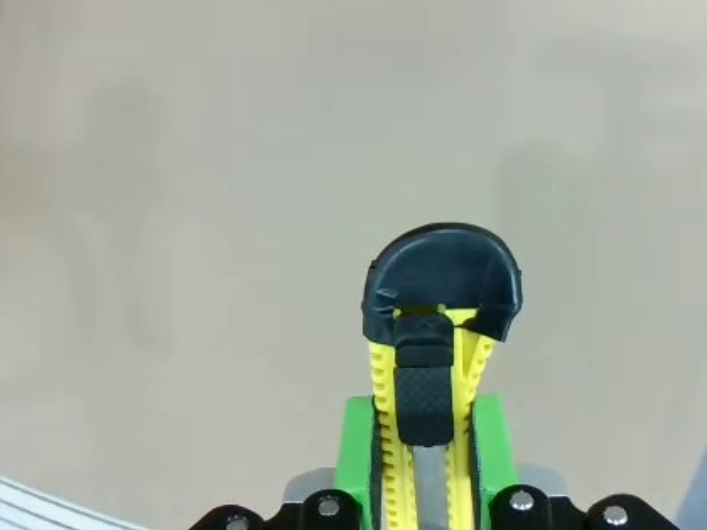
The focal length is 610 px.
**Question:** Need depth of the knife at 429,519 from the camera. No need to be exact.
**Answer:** 14 centimeters

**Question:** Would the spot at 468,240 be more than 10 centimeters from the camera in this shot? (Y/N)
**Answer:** Y

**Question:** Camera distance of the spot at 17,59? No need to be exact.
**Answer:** 32 centimeters

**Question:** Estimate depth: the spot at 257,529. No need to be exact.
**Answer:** 10 centimeters

